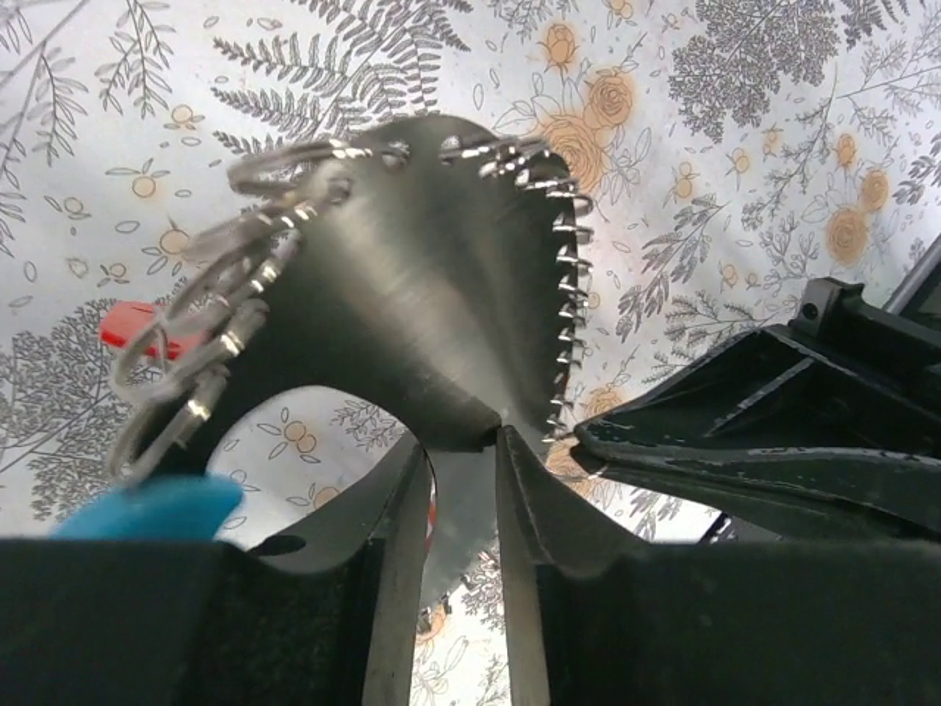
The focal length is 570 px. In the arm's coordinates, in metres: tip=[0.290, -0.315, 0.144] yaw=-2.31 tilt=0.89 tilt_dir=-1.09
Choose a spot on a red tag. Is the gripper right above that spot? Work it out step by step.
Red tag: at (128, 316)
Going straight down, the gripper lands at: (459, 431)
Gap right in the image ≈ -0.093 m
Gap up in the image ≈ 0.030 m
Image right, in the arm's axes = (cos(yaw), sin(yaw)) = (cos(-2.31), sin(-2.31)) = (-0.674, -0.739)
Image up, in the arm's axes = (-sin(yaw), cos(yaw)) = (0.739, -0.674)
Move = gap right * image right + gap up * image up = -0.093 * (-0.674, -0.739) + 0.030 * (0.739, -0.674) = (0.085, 0.049) m
Goal = tip + move = (0.290, -0.315) + (0.085, 0.049) = (0.375, -0.266) m
Length of the move = sqrt(0.085^2 + 0.049^2) = 0.098 m
Lined up (within 0.02 m)? 0.098 >= 0.02, so no
